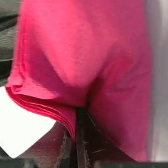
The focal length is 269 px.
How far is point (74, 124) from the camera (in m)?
0.112
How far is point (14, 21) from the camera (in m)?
0.095
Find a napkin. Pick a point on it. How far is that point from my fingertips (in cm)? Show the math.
Where the fingertips would meet: at (72, 107), depth ≈ 14.9 cm
Napkin: at (88, 31), depth ≈ 9.9 cm
Forward = object depth − fingertip depth = 9.9 − 14.9 = -5.0 cm
Right of the fingertips ≈ 0.7 cm
Down from the fingertips ≈ -3.4 cm
Straight-line distance = √(forward² + right² + down²) = √((-5.0)² + 0.7² + (-3.4)²) = 6.1 cm
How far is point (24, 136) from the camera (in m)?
0.306
